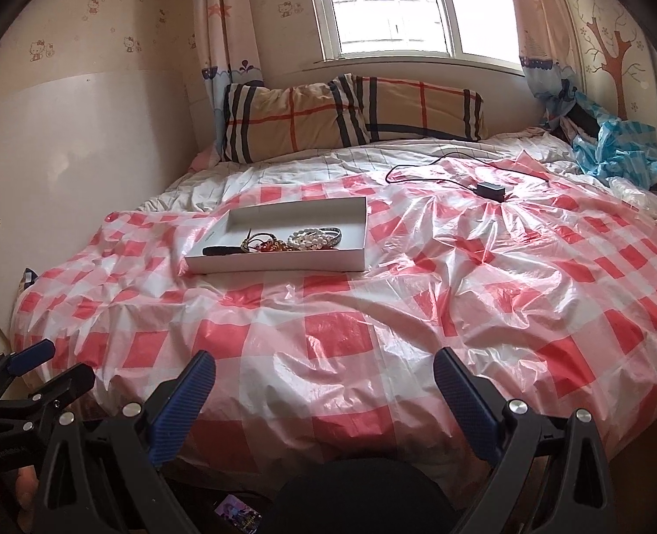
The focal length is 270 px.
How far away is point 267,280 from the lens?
14.39 inches

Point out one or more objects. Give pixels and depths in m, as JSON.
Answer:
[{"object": "shallow white tray", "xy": [279, 262], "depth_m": 0.373}, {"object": "black strap", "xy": [223, 250], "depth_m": 0.374}]

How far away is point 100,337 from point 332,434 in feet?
1.094

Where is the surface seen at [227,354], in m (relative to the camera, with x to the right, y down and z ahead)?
(-0.087, 0.075, 0.213)

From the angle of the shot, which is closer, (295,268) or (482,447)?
(482,447)

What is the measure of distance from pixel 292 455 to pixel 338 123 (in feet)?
3.661

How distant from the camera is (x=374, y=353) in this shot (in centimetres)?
21.2

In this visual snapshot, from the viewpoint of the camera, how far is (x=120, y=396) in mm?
202

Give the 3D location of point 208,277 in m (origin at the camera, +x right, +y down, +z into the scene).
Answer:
(-0.189, 0.015, 0.396)

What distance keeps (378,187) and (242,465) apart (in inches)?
24.03

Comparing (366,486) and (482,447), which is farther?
(366,486)

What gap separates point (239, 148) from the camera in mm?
1063

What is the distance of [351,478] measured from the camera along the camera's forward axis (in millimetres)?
129

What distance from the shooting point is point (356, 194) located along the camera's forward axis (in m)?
0.602

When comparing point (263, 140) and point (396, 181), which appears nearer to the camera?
point (396, 181)

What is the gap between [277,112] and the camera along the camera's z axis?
99.4 centimetres

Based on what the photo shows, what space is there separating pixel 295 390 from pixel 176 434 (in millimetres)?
124

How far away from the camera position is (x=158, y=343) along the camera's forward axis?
0.824 feet
